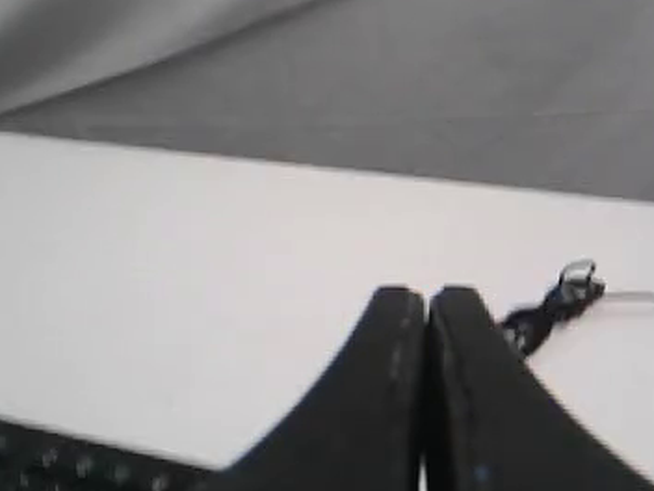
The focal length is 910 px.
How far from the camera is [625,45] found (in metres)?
1.03

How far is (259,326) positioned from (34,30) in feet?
2.79

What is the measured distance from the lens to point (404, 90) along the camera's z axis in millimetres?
1149

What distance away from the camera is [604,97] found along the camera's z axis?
1067 millimetres

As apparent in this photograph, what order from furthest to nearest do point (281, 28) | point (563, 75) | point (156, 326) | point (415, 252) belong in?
1. point (281, 28)
2. point (563, 75)
3. point (415, 252)
4. point (156, 326)

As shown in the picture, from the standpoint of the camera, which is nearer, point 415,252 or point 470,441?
point 470,441

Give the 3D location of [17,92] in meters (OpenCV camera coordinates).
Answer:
(-0.433, -0.218, 1.325)

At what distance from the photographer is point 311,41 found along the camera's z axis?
1.16 meters

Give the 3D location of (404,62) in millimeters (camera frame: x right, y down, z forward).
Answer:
(96, -229, 1130)

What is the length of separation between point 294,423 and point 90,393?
1.541ft

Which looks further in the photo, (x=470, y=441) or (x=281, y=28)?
(x=281, y=28)

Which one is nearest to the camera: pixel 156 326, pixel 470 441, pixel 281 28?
pixel 470 441

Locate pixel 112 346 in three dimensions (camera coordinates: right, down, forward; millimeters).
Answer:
(-125, 58, 567)

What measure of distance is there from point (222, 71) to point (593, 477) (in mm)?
1183

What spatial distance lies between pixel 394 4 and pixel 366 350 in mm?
1045

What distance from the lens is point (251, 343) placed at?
558mm

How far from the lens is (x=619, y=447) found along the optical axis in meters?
0.46

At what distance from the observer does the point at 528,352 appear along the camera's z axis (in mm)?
522

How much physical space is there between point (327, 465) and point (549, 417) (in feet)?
0.07

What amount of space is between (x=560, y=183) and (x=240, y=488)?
3.658ft

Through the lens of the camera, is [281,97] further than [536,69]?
Yes

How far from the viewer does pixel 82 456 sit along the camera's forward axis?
0.45 m

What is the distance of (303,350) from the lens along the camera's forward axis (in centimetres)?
54.9
